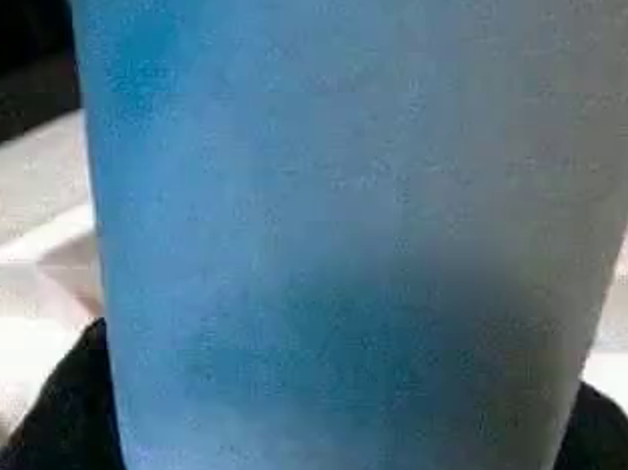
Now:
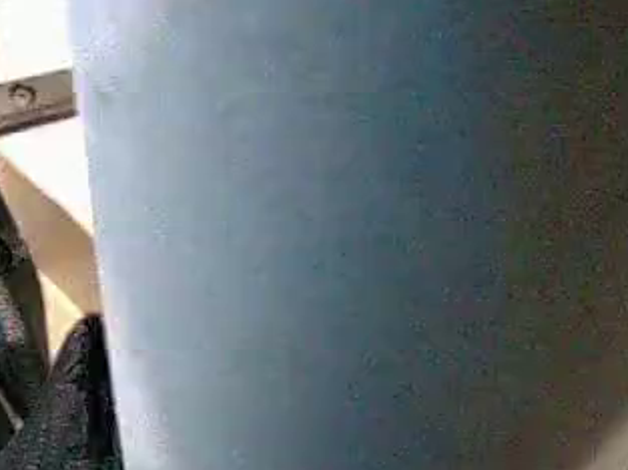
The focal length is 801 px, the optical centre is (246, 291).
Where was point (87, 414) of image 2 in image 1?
on the gripper
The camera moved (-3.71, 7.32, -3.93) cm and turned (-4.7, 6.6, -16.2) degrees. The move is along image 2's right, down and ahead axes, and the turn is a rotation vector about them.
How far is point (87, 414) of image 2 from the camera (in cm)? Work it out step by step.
Same point in image 1: it moves with the camera, so can't triangulate
Depth ≈ 8.2 cm
